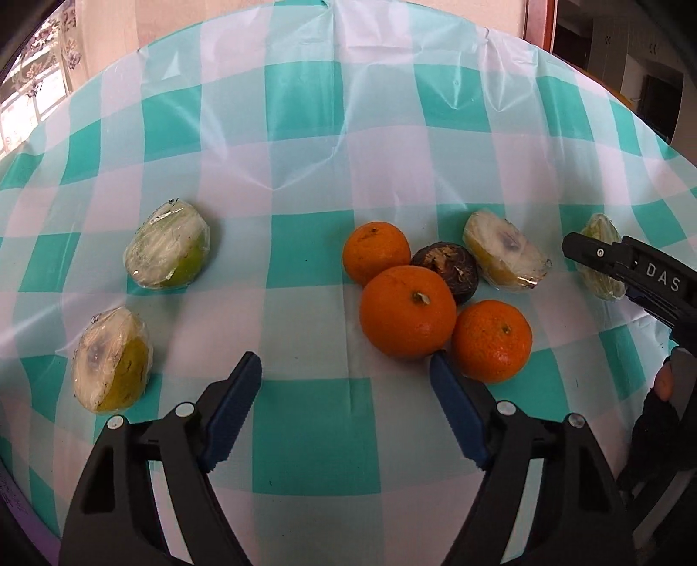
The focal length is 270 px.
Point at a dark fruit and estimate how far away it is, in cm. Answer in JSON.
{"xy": [446, 258], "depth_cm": 14.0}
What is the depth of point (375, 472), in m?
0.096
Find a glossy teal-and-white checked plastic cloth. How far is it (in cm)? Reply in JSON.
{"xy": [301, 122], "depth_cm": 15.7}
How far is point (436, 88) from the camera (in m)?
0.150
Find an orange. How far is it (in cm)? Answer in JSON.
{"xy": [407, 305], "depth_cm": 10.7}
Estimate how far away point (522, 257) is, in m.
0.133
